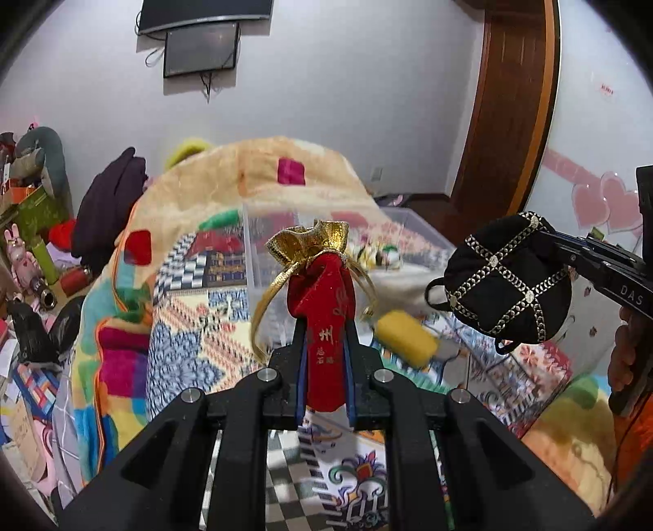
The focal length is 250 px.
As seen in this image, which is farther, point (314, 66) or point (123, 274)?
point (314, 66)

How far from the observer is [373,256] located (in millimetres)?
270

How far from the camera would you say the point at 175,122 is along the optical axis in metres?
1.044

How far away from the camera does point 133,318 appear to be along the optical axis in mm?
327

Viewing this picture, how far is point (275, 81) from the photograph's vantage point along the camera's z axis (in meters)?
1.131

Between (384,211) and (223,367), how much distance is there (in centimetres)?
30.8

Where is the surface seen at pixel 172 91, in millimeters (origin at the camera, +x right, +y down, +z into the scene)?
(-837, -933, 921)

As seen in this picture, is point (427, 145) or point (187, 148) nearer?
point (187, 148)

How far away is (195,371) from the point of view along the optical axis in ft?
0.632

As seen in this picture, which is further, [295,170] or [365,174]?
[365,174]

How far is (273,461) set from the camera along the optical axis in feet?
0.469

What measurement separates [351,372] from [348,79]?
168.6 centimetres

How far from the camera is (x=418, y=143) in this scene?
5.786ft

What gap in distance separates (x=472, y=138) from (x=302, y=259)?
2.356m

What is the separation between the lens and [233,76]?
1023mm

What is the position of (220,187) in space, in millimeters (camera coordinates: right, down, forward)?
(-285, -204, 606)

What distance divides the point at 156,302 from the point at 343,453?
0.269 m

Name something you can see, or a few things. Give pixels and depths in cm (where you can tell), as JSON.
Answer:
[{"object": "red velvet drawstring pouch", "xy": [325, 311], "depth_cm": 9.5}, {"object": "yellow soft block", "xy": [406, 337], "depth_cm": 23.1}, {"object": "clear plastic bin", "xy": [347, 253]}, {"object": "patterned blanket", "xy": [184, 327], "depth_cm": 22.8}]
